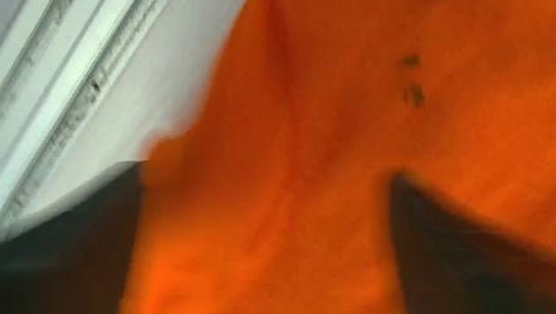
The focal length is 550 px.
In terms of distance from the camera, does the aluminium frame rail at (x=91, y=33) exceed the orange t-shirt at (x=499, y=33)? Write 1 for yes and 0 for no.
1

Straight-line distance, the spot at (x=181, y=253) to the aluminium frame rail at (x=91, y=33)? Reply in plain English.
Straight-line distance, the spot at (x=181, y=253) to the aluminium frame rail at (x=91, y=33): 82 millimeters.

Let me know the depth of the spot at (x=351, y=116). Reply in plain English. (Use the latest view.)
The camera sees the spot at (x=351, y=116) at a depth of 172 millimeters.

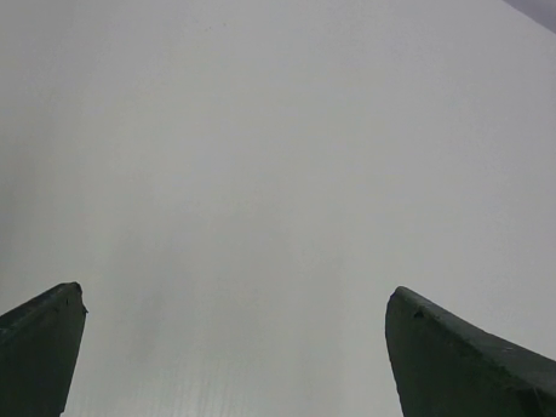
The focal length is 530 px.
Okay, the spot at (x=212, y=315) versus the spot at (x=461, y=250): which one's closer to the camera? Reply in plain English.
Of the spot at (x=461, y=250) and the spot at (x=212, y=315), the one nearer the lens is the spot at (x=212, y=315).

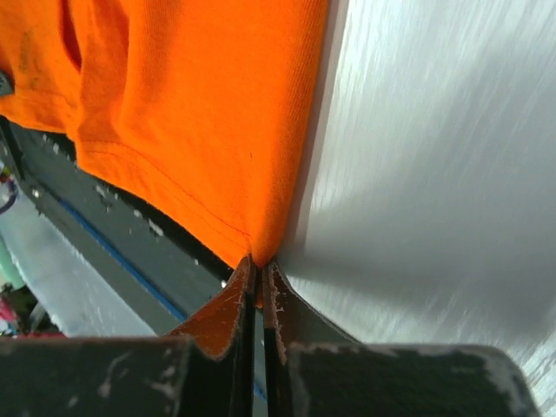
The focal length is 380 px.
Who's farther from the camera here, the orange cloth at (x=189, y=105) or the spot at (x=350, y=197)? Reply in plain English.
Checking the orange cloth at (x=189, y=105) against the spot at (x=350, y=197), the farther from the camera turns out to be the orange cloth at (x=189, y=105).

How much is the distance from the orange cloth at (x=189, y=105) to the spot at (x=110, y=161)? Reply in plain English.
Going straight from the orange cloth at (x=189, y=105) to the spot at (x=110, y=161) covers 76 millimeters.

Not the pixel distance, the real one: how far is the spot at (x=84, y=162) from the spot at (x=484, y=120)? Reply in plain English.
Going straight from the spot at (x=84, y=162) to the spot at (x=484, y=120) covers 190 millimeters.

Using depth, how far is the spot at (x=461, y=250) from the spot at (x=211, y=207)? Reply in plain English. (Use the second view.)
The spot at (x=211, y=207) lies at a distance from the spot at (x=461, y=250) of about 244 millimeters.

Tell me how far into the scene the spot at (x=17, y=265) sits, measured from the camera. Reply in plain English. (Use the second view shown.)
Relative to the camera, the spot at (x=17, y=265) sits at a depth of 287 millimeters.

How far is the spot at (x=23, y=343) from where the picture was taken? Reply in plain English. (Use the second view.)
The z-distance from the camera to the spot at (x=23, y=343) is 104 millimeters.

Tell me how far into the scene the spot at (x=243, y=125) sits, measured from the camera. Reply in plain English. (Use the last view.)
Looking through the camera, the spot at (x=243, y=125) is about 121 millimeters away.

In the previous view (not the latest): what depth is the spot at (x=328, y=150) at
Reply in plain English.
The z-distance from the camera to the spot at (x=328, y=150) is 434 millimeters.

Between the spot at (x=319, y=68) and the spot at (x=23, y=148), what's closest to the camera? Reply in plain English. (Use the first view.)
The spot at (x=319, y=68) and the spot at (x=23, y=148) differ in depth, and the closer of them is the spot at (x=319, y=68).

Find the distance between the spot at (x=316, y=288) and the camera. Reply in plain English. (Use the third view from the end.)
Relative to the camera, the spot at (x=316, y=288) sits at a depth of 186 millimeters.

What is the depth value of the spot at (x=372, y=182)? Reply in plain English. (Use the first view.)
The spot at (x=372, y=182) lies at roughly 176 millimeters from the camera.

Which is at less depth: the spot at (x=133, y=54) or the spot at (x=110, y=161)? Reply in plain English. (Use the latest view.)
Between the spot at (x=133, y=54) and the spot at (x=110, y=161), the one more in the foreground is the spot at (x=133, y=54).

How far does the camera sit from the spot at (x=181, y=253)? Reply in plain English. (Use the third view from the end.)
From where the picture was taken, the spot at (x=181, y=253) is about 194 millimeters away.

